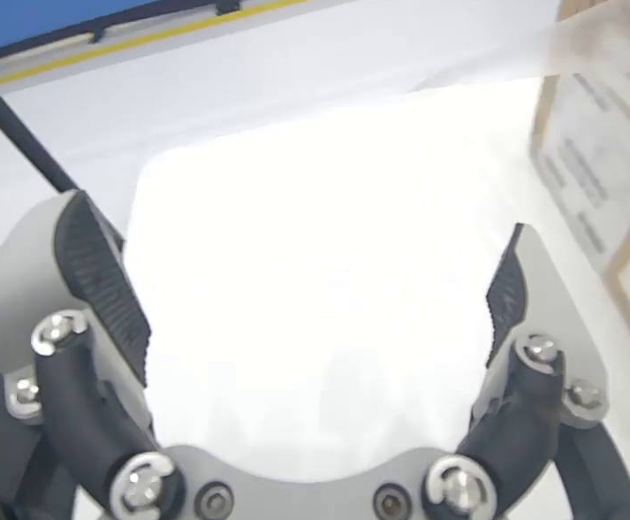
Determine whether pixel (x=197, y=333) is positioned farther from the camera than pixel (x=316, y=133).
No
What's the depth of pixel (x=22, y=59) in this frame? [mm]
2231
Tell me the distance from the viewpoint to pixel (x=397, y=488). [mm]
65
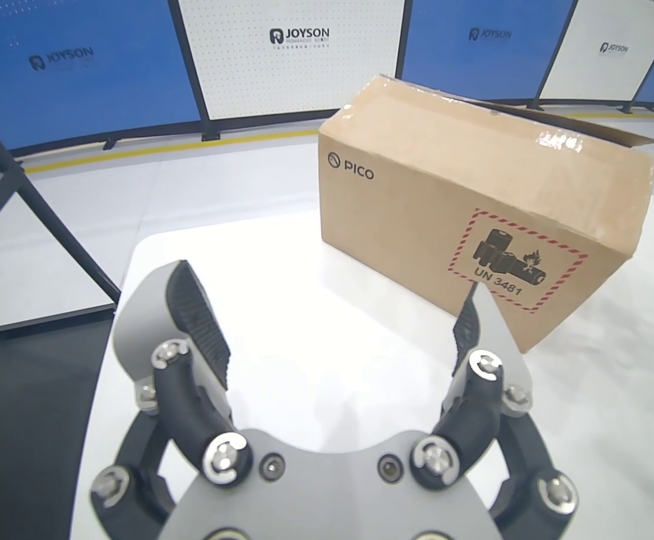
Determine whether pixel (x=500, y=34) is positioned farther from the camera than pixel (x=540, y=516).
Yes
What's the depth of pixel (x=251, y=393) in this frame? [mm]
287
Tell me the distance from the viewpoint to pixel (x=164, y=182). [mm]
1783
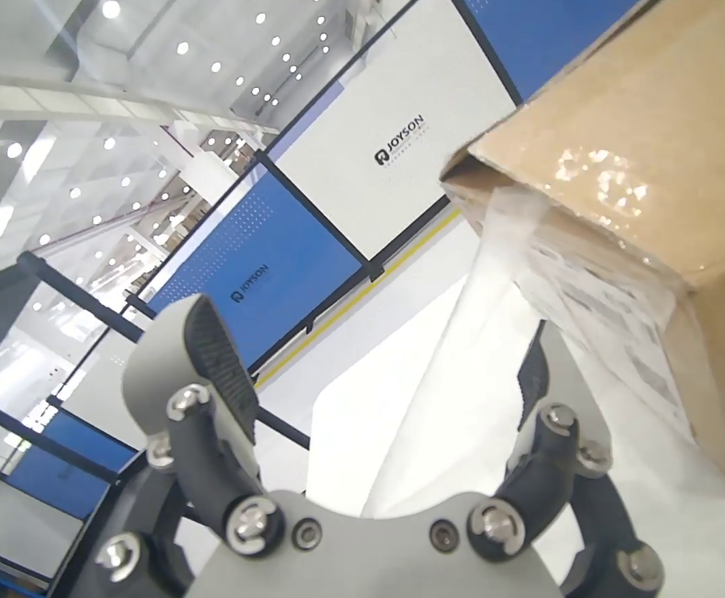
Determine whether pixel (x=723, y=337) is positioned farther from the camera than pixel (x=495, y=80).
No
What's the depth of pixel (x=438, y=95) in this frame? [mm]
2064
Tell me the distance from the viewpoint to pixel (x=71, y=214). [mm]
4384
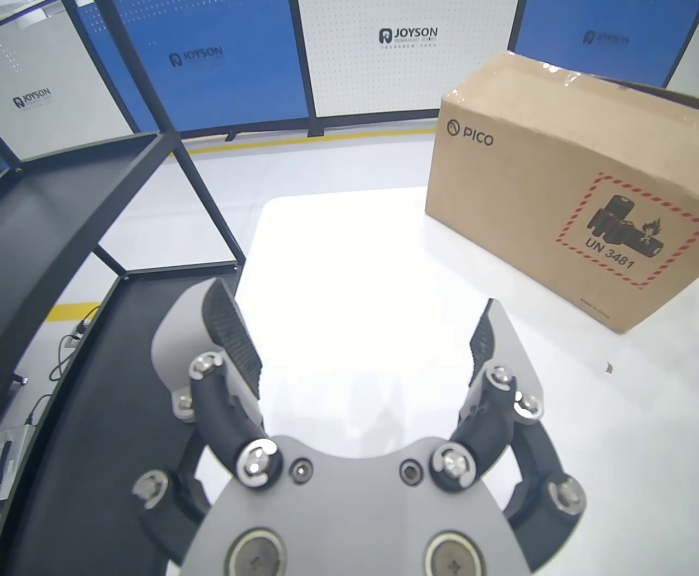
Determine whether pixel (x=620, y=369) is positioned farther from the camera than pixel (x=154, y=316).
No
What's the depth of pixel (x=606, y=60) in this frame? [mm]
1692
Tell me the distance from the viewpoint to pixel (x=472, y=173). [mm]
322
